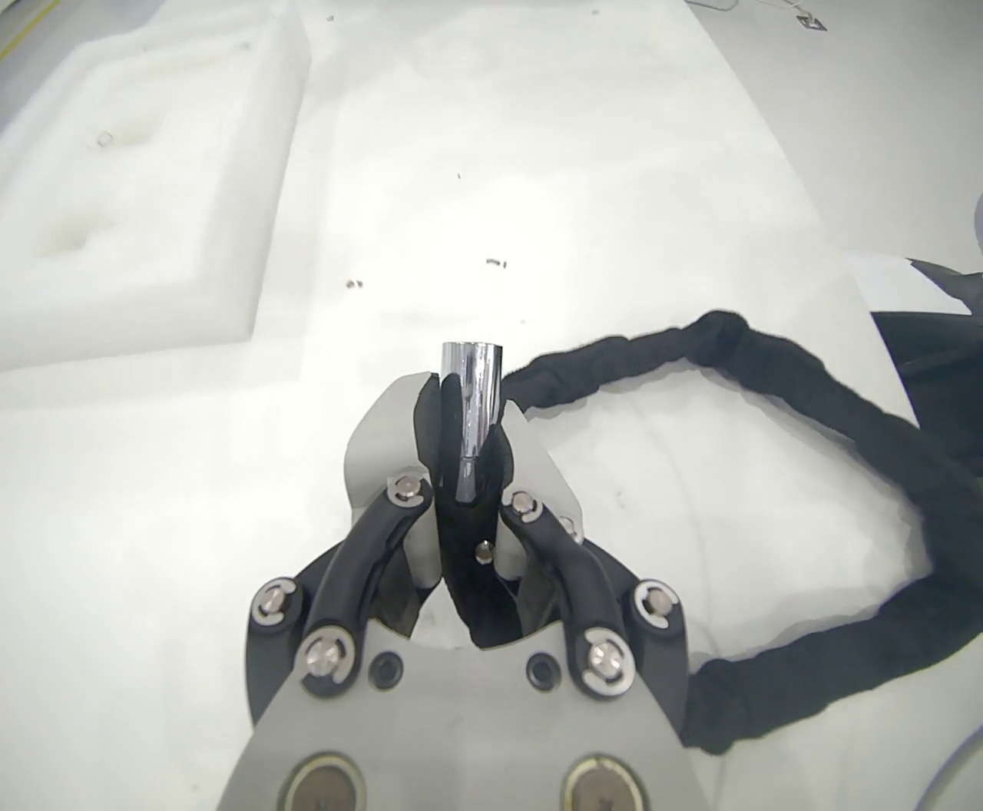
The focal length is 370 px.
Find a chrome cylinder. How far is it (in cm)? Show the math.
Position in the image: (472, 385)
Edges: (466, 502), (472, 342)
Span in pixels = √((472 - 466)² + (502 - 342)²) = 160 px
Physical span ≈ 4.7 cm
Depth = focal length × physical span / span in pixels = 370 × 4.7 / 160 = 10.9 cm
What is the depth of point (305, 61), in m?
0.290
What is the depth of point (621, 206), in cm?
22.2
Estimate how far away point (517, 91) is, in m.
0.272
